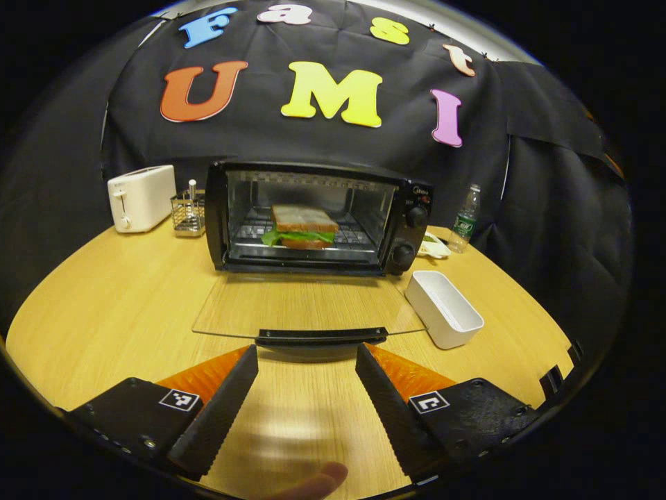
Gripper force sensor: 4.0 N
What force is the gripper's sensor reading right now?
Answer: 4.0 N
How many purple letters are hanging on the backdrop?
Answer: There is one purple letter.
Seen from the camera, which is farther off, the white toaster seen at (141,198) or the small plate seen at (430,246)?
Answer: the small plate
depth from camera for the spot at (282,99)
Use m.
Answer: 0.518 metres
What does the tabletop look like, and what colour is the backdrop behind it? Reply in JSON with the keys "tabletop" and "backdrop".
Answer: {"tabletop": "light wood", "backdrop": "black"}
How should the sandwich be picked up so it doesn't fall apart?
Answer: Grip it gently from both sides and keep it level so the filling stays between the slices.
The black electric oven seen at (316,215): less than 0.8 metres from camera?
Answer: yep
